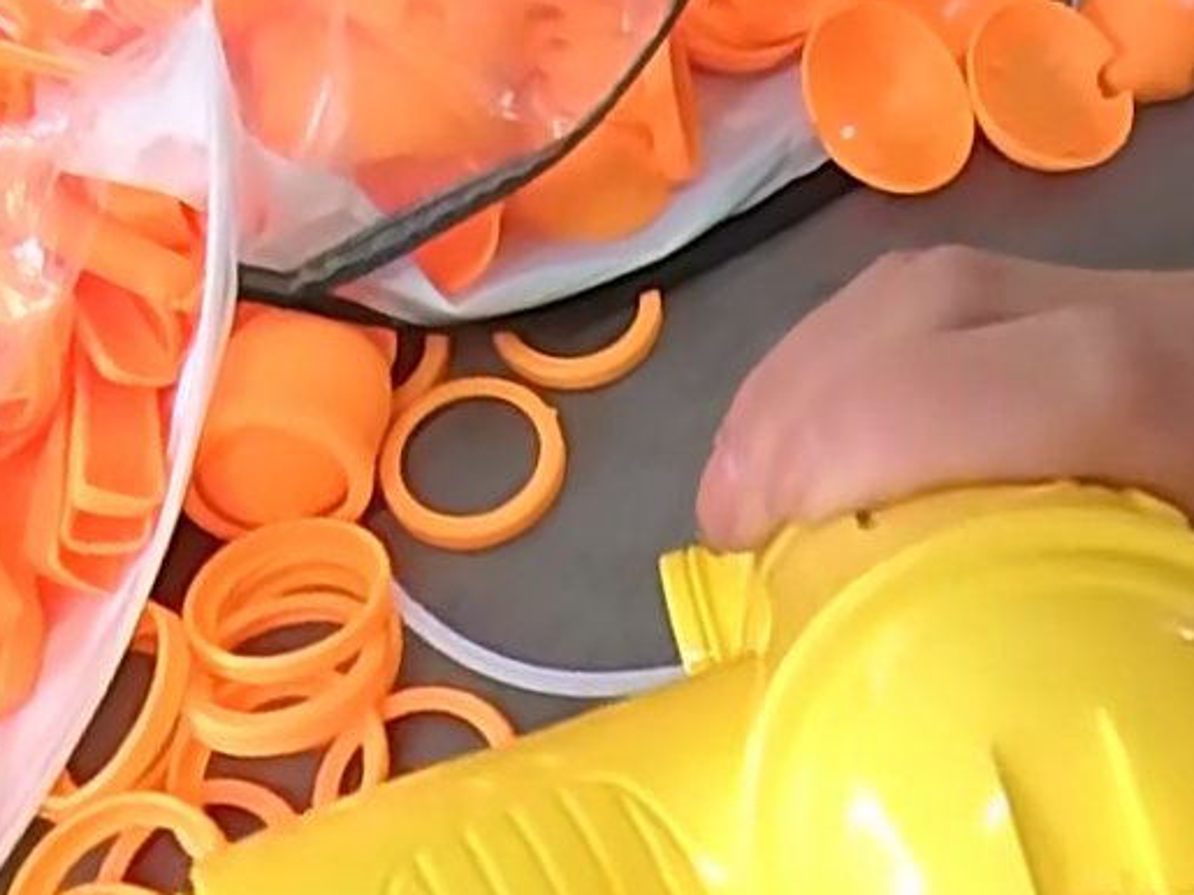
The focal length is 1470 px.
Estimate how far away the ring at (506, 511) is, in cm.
27.7
